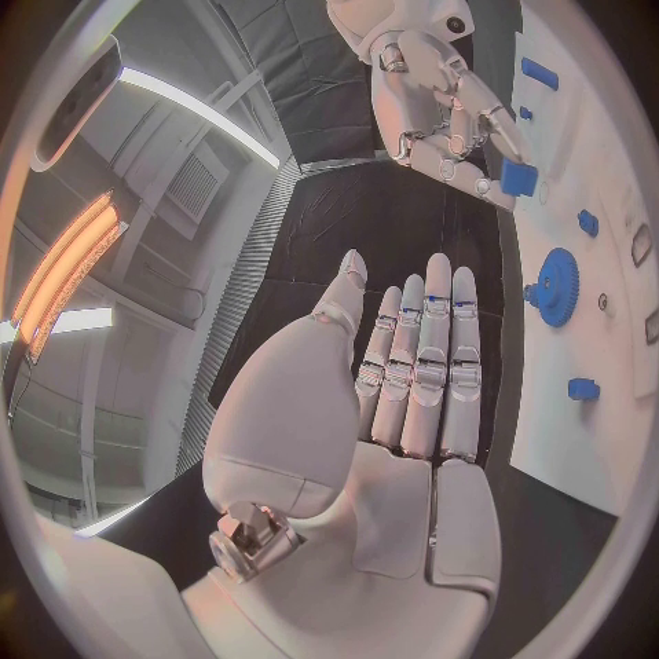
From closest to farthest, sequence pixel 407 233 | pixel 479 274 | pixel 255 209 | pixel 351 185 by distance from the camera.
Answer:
pixel 479 274 < pixel 407 233 < pixel 351 185 < pixel 255 209

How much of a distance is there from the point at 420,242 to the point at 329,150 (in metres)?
0.885

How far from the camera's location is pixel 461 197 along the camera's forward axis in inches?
28.71

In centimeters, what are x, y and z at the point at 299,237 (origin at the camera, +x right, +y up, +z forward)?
(-19.9, 48.4, 116.5)

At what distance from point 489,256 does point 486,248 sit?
0.118 feet

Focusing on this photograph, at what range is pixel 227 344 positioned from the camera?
1.318 metres

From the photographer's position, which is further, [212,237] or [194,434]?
[212,237]

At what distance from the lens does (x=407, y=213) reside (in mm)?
840

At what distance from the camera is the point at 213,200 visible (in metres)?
1.847

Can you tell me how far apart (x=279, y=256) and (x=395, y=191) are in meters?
0.799

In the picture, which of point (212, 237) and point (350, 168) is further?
point (212, 237)

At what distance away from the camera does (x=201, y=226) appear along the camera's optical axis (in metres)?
1.803

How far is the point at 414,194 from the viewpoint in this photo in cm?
84.8

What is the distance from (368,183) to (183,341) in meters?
1.937

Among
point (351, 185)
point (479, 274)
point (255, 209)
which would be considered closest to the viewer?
point (479, 274)

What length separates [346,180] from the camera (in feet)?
3.607

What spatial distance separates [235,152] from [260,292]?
186.2 centimetres

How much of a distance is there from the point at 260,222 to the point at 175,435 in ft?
5.904

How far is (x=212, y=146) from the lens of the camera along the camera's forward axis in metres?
1.553

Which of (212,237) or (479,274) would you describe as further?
(212,237)

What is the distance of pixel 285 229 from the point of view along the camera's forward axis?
4.131 ft

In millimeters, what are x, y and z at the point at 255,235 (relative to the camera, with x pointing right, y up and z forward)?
(-682, 688, 1567)

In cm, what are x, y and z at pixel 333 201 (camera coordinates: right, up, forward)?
(2.4, 65.7, 109.9)
